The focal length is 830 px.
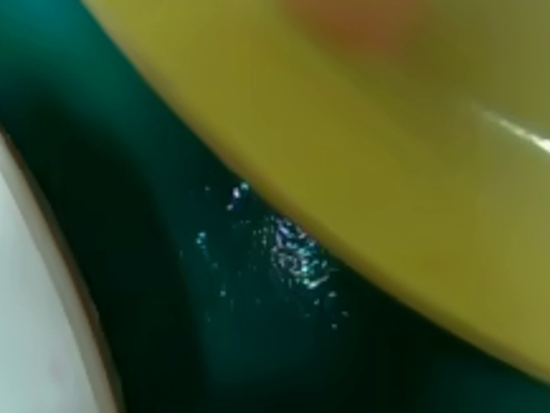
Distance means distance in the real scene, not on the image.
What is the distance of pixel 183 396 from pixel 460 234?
0.04 m

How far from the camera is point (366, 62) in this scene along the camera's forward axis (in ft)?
0.28

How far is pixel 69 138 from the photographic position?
9.3 cm

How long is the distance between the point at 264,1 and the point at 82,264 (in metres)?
0.04

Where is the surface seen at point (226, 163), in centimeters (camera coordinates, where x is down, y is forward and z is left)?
(-0.4, 8.8, 0.5)

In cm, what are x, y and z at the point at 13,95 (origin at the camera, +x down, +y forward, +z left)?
(-1.3, 9.5, 3.1)

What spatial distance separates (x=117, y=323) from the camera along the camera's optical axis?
0.10 meters

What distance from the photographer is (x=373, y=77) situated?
3.37 inches

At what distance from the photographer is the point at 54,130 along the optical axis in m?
0.09

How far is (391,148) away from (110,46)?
32mm

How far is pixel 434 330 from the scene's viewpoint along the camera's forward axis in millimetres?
91

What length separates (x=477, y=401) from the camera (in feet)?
0.30

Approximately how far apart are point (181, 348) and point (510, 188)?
0.04 metres

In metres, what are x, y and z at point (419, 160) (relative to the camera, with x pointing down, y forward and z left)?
(-0.004, 0.086, -0.014)

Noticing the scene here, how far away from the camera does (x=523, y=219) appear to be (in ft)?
0.28

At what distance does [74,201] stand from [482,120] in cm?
4.5

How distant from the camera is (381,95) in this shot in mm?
86
